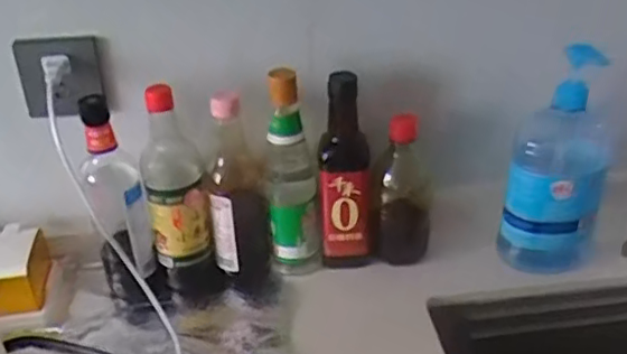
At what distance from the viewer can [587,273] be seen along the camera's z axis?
0.854 m

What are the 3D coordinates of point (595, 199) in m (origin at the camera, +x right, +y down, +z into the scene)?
(0.331, 0.027, 0.814)

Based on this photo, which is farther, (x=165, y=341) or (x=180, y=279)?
(x=180, y=279)

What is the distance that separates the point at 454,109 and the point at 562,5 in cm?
31.9

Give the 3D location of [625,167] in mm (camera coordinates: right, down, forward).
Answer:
(447, -14, 994)

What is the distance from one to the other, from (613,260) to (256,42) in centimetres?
53.4

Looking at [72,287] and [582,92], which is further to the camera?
[72,287]

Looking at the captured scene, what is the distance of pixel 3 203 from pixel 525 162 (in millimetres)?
637

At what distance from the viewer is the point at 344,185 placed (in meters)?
0.812

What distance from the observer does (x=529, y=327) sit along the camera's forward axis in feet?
2.892

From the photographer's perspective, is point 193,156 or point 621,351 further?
point 621,351

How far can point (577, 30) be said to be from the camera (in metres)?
0.642

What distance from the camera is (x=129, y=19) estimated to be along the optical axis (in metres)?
1.016

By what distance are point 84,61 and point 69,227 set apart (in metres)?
0.234

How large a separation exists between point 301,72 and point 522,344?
45.8cm

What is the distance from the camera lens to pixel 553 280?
0.851 metres

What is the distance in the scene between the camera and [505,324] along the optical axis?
2.878 feet

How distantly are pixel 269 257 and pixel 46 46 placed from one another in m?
0.354

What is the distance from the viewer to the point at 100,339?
0.785 meters

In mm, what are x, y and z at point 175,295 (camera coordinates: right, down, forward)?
(-172, 147, 861)

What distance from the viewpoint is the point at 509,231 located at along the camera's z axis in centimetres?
85.8
